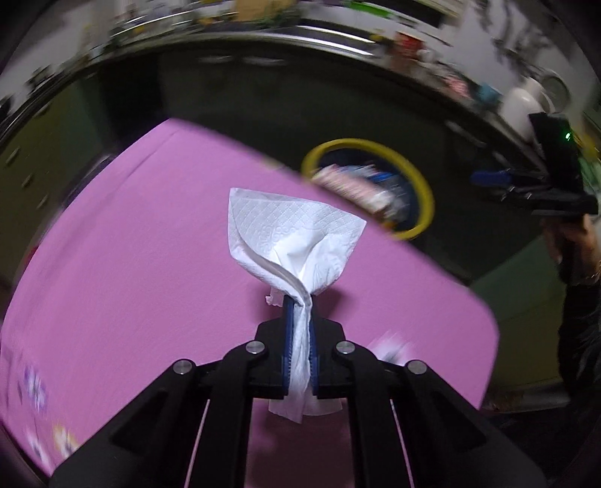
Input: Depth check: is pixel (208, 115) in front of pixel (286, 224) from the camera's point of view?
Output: Nope
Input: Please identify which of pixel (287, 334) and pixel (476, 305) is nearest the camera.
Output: pixel (287, 334)
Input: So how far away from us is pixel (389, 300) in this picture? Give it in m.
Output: 0.210
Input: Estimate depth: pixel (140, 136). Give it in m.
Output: 0.991
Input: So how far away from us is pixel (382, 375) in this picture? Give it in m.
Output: 0.061
